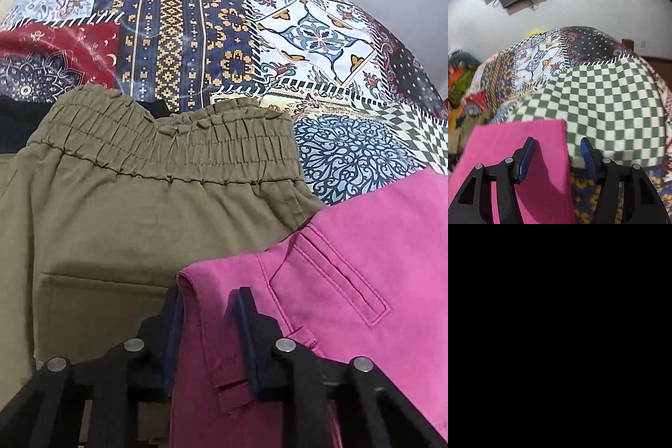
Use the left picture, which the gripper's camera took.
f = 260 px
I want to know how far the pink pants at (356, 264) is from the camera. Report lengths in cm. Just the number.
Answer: 12.9
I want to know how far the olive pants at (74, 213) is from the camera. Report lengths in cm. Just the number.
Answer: 11.7
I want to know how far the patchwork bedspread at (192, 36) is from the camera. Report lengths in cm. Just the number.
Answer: 22.2
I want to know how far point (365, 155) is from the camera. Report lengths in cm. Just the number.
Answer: 16.7
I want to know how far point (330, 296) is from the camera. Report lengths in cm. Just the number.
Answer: 12.2
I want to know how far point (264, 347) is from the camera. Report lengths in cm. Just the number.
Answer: 8.2
